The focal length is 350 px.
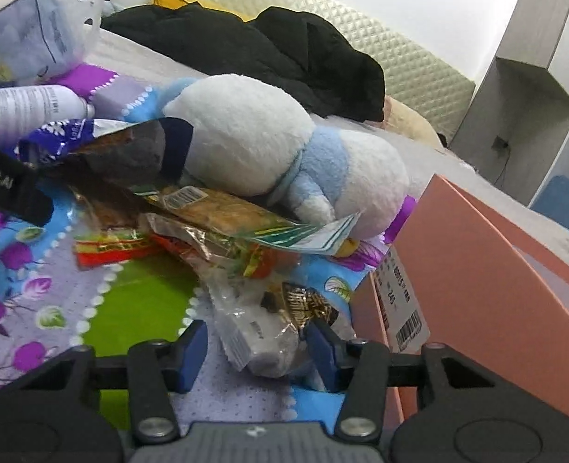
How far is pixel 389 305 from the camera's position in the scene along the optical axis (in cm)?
20.0

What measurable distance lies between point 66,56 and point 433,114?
6.018 feet

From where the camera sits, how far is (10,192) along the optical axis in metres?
0.100

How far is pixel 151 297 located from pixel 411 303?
0.465 feet

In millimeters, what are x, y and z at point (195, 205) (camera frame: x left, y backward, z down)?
(57, -218, -17)

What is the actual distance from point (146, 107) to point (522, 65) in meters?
1.936

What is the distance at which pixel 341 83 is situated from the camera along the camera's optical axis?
27.98 inches

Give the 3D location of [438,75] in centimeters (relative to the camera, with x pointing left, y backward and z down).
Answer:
(-85.0, -161.2, -84.8)

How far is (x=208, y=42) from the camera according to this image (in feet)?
1.728

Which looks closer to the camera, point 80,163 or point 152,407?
point 152,407

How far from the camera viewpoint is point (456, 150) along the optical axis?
6.023ft

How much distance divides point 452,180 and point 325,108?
29.3cm

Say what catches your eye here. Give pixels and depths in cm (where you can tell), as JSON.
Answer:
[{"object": "clear packet", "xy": [257, 329]}, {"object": "pink box", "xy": [484, 292], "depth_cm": 12.6}]

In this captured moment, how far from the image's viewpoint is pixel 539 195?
1.494 meters

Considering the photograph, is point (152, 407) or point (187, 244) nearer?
point (152, 407)

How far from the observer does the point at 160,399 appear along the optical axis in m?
0.062

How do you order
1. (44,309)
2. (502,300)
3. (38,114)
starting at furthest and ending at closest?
(38,114) > (44,309) > (502,300)

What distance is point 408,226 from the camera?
0.219m
